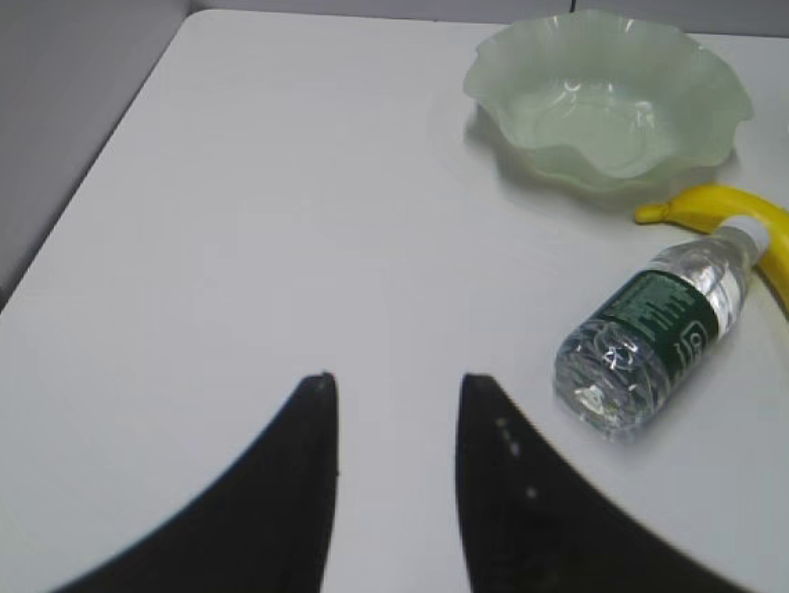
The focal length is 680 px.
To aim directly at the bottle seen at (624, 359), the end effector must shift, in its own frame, down.
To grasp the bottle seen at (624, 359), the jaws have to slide right.
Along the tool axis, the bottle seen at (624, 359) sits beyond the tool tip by 0.213 m.
